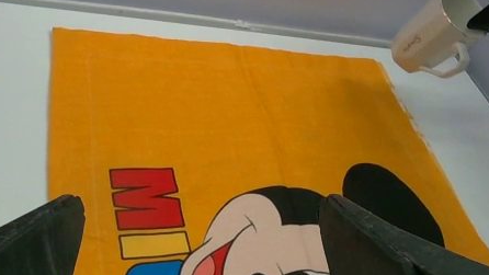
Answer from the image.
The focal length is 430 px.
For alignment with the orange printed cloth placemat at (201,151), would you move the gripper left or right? Left.
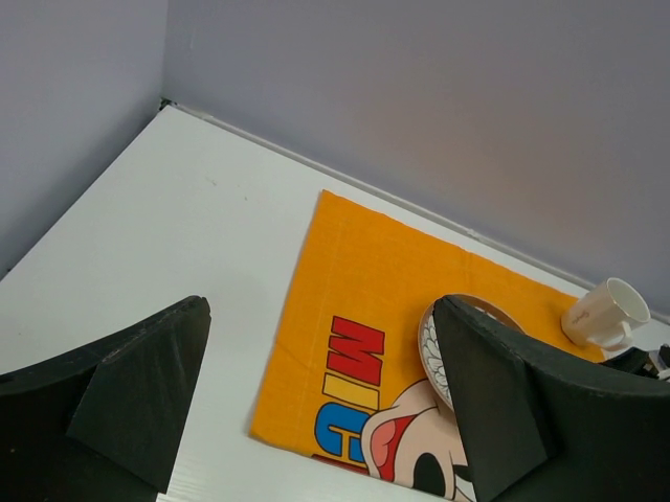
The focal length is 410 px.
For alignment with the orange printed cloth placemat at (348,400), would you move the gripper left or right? Right.
